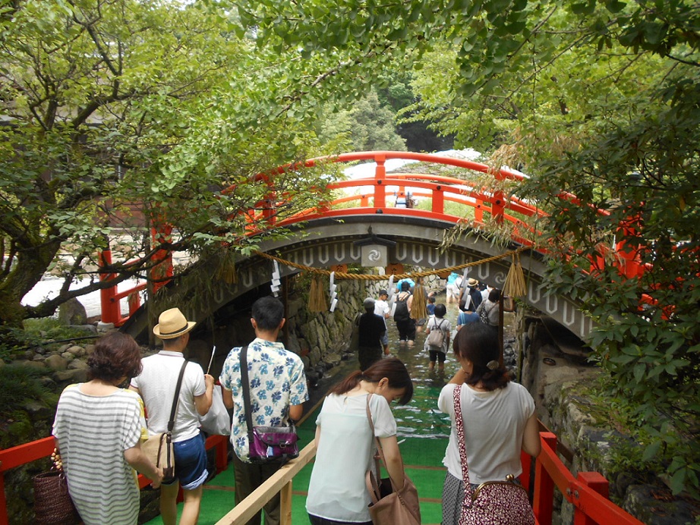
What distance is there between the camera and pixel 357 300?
17688mm

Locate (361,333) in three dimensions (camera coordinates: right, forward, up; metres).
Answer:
(0.18, 9.74, -1.18)

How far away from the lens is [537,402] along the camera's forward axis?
8148mm

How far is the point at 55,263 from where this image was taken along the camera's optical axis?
716cm

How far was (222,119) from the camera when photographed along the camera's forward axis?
6.03 m

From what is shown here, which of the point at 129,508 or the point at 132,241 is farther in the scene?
the point at 132,241

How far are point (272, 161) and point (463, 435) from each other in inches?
202

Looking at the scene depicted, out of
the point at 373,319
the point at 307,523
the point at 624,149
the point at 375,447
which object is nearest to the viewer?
the point at 375,447

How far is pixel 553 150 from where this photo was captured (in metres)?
6.41

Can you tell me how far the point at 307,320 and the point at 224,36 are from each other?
21.6ft

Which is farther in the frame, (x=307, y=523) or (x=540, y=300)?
(x=540, y=300)

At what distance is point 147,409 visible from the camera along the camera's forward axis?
3738 millimetres

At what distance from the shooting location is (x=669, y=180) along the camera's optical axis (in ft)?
12.6

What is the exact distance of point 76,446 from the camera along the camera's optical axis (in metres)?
3.17

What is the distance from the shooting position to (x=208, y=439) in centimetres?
611

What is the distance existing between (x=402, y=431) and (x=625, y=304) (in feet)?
21.1

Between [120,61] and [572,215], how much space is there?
5.25 meters

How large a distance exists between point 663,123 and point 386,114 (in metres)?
25.3

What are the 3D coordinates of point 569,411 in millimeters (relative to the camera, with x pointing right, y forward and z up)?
(2241, 5996, -1526)

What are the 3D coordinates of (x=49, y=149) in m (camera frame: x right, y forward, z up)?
(-2.93, 5.71, 1.10)

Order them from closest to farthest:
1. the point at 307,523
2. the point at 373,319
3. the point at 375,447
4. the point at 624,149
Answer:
1. the point at 375,447
2. the point at 624,149
3. the point at 307,523
4. the point at 373,319

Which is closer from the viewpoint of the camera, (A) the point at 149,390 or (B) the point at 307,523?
(A) the point at 149,390

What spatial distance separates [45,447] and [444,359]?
9323mm
